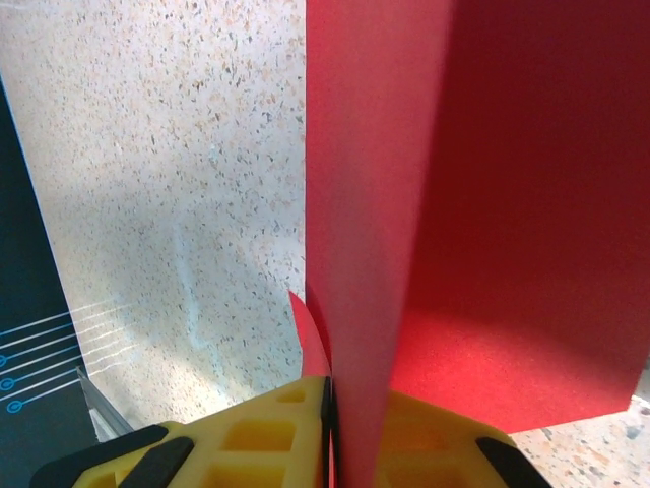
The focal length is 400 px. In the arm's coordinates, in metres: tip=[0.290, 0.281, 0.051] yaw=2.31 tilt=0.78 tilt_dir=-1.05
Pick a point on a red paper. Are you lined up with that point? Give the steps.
Red paper: pixel (509, 203)
Going straight down, the gripper lands at: (396, 351)
Offset right in the picture ≈ 0.026 m
Offset up in the picture ≈ 0.044 m
Picture right, in the arm's axes = (cos(yaw), sin(yaw)) = (cos(2.31), sin(2.31)) = (-0.674, 0.739)
Picture up, in the arm's axes = (-sin(yaw), cos(yaw)) = (-0.739, -0.674)
Move = offset right × picture right + offset up × picture up = 0.026 × (-0.674, 0.739) + 0.044 × (-0.739, -0.674) = (-0.050, -0.010) m
New position = tip + move = (0.290, 0.281) + (-0.050, -0.010) = (0.240, 0.271) m
Distance to move = √((-0.050)² + (-0.010)²) = 0.051 m
Lined up (within 0.02 m)? 0.051 ≥ 0.02, so no
